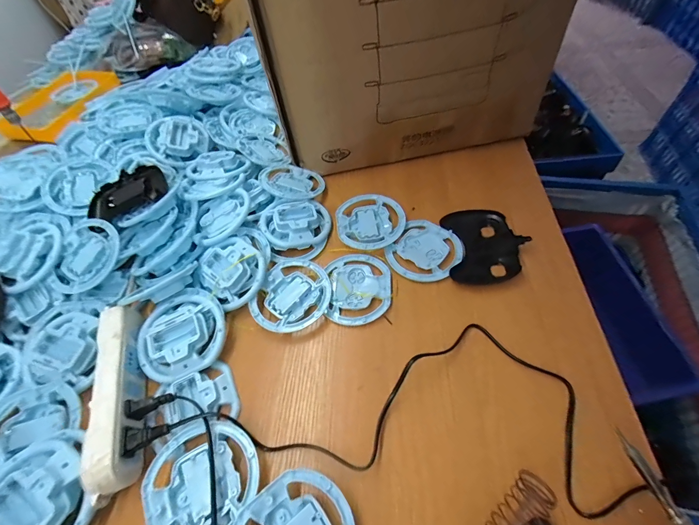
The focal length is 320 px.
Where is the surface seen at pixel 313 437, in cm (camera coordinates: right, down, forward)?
(-3.8, 18.2, 33.4)

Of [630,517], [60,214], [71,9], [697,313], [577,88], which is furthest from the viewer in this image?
[577,88]

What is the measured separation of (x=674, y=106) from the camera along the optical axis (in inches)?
57.40

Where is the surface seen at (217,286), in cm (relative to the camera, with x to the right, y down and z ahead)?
(-17.0, 3.1, 41.3)

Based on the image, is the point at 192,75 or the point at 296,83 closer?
the point at 296,83

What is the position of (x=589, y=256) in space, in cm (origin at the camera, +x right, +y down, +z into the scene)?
(69.5, -1.7, 93.2)

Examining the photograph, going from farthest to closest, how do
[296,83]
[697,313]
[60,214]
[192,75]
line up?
[697,313]
[192,75]
[60,214]
[296,83]

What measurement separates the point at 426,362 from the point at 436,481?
0.372 feet

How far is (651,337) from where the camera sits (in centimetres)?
85.5

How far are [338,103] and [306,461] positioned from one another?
44.2 cm

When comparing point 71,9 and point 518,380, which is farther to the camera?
point 71,9

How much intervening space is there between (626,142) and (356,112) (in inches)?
81.50

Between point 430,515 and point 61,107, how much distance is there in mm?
1078

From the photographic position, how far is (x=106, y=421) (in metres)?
0.32

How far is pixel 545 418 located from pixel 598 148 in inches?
44.00

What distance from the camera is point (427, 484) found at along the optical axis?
12.04 inches

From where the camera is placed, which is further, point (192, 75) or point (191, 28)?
point (191, 28)

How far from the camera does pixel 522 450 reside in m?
0.32

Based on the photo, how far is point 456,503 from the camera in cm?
29.6

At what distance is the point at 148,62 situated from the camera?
2.699ft

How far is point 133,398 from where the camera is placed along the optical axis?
0.35 m

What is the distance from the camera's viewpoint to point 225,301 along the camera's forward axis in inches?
16.42

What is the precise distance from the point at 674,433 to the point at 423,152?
98.6cm
